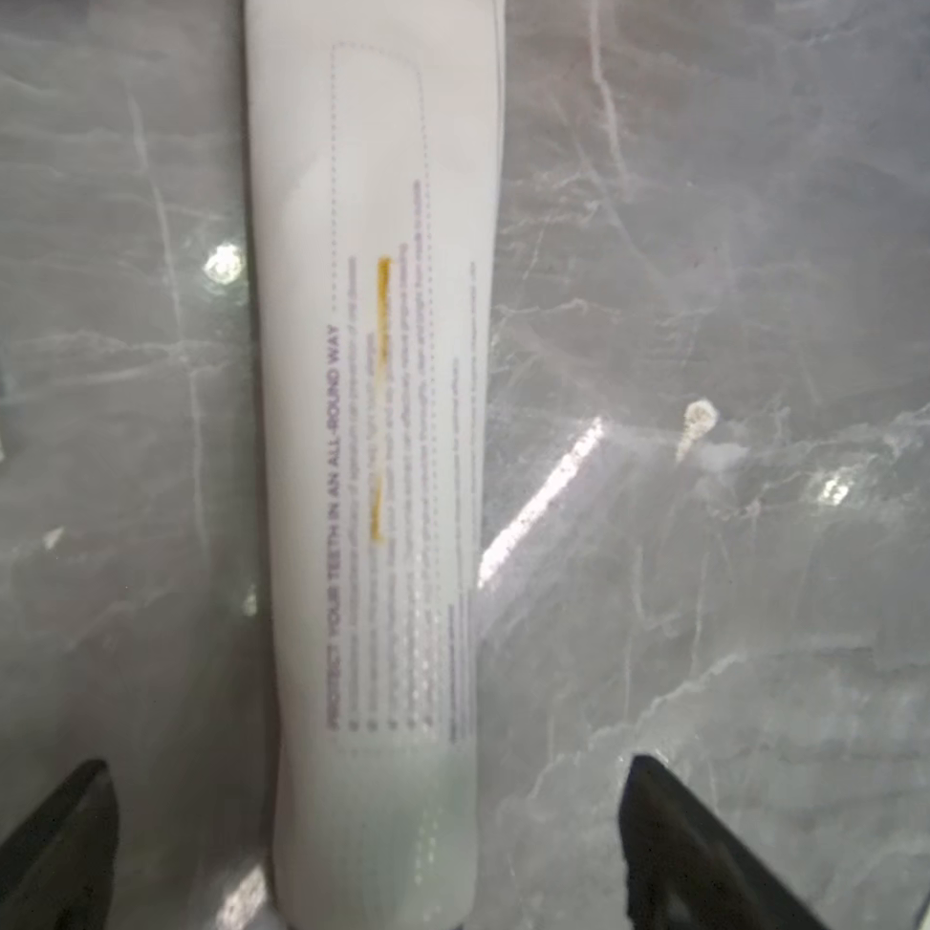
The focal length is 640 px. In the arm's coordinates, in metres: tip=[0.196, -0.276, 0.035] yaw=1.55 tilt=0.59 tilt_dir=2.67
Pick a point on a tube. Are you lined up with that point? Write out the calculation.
Tube: at (377, 43)
Going straight down, the gripper lands at: (375, 792)
Gap right in the picture ≈ 0.003 m
Gap up in the picture ≈ 0.113 m
Picture right, in the arm's axes = (cos(yaw), sin(yaw)) = (cos(1.55), sin(1.55)) = (0.021, 1.000)
Picture up, in the arm's axes = (-sin(yaw), cos(yaw)) = (-1.000, 0.021)
Move = gap right × picture right + gap up × picture up = 0.003 × (0.021, 1.000) + 0.113 × (-1.000, 0.021) = (-0.113, 0.005) m
New position = tip + move = (0.196, -0.276) + (-0.113, 0.005) = (0.083, -0.271) m
Distance to move = √((-0.113)² + 0.005²) = 0.113 m
Lined up (within 0.02 m)? 0.113 ≥ 0.02, so no
